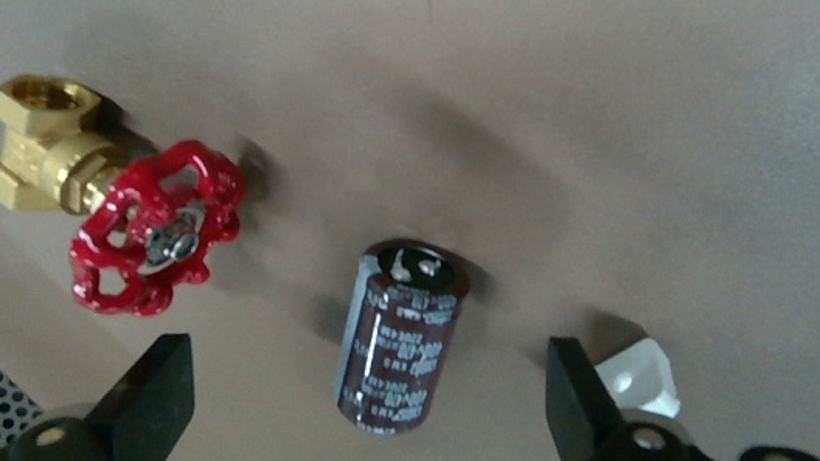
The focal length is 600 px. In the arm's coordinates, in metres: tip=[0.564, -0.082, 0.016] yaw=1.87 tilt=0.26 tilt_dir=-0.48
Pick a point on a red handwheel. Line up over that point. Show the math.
Red handwheel: at (138, 221)
Spot straight below the gripper: (369, 369)
Error right in the image ~ -0.050 m
Error up in the image ~ 0.049 m
Image right, in the arm's axes = (cos(yaw), sin(yaw)) = (cos(1.87), sin(1.87)) = (-0.295, 0.956)
Image up, in the arm's axes = (-sin(yaw), cos(yaw)) = (-0.956, -0.295)
Move = error right * image right + error up * image up = -0.050 * (-0.295, 0.956) + 0.049 * (-0.956, -0.295) = (-0.032, -0.062) m
Goal = tip + move = (0.564, -0.082) + (-0.032, -0.062) = (0.532, -0.144) m
Length of the move = sqrt((-0.032)**2 + (-0.062)**2) = 0.070 m
Already lined up (within 0.02 m)? 0.070 >= 0.02, so no
